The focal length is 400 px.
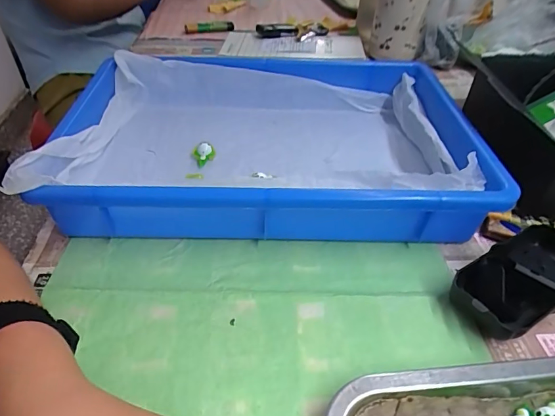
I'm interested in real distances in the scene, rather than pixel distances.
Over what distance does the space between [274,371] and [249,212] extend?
10.8cm

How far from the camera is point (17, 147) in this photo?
197.3 centimetres

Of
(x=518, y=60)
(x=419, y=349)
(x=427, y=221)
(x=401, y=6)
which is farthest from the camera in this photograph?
(x=401, y=6)

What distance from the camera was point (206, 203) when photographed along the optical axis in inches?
10.91

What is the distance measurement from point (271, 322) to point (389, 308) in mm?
83

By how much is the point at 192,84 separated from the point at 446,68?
32.3cm

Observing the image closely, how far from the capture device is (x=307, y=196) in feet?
0.91

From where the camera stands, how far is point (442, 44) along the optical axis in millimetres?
500

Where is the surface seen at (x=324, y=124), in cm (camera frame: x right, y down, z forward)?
(5.3, -9.6, 46.1)

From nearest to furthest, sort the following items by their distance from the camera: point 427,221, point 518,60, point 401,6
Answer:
point 427,221 → point 518,60 → point 401,6

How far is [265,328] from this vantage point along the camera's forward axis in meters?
0.26

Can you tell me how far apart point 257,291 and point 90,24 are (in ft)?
3.37

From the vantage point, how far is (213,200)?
0.28 meters

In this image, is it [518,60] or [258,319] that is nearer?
[258,319]

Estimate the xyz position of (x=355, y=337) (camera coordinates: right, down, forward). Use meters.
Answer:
(0.051, 0.085, 0.263)

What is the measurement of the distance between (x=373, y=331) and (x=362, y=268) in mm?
52

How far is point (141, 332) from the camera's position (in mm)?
258

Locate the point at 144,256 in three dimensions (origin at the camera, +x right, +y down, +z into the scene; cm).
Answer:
(-10.6, 3.9, 31.0)

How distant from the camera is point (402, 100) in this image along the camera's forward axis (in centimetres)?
43.8

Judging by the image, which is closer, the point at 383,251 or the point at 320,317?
the point at 320,317

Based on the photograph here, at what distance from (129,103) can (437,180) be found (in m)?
0.36

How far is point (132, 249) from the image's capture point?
317 millimetres
